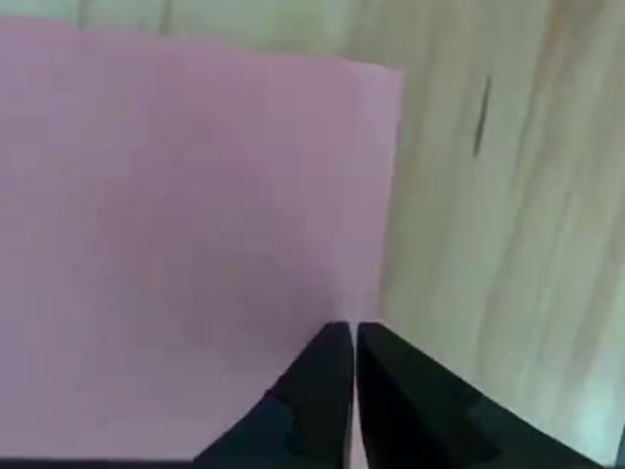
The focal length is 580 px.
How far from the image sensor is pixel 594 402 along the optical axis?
0.474 feet

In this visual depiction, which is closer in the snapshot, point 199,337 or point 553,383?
point 199,337

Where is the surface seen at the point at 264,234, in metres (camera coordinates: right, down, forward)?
(-0.009, 0.000, 0.102)

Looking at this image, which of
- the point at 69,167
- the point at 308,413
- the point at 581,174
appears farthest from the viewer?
the point at 581,174

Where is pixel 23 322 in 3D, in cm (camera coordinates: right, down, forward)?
(-4.8, 1.5, 9.3)

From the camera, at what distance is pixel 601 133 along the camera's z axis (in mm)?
127

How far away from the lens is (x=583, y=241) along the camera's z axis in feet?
0.432

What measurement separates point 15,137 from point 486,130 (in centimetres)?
8.6

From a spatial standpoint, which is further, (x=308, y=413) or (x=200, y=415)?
(x=200, y=415)

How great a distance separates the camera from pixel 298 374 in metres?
0.077

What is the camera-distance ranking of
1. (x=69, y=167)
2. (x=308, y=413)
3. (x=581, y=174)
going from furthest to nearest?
(x=581, y=174), (x=69, y=167), (x=308, y=413)

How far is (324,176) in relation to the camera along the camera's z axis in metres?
0.105

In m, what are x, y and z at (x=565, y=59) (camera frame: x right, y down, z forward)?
(0.052, -0.036, 0.120)

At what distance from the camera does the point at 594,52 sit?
122 mm

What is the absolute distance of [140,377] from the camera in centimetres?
10.0

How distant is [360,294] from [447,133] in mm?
35

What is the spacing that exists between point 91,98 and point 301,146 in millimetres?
36

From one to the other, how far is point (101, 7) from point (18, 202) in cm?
3.2

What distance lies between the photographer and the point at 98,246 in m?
0.093

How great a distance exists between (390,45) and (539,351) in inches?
3.08

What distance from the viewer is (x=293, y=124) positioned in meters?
0.100

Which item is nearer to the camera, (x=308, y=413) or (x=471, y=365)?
(x=308, y=413)

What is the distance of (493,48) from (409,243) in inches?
1.60
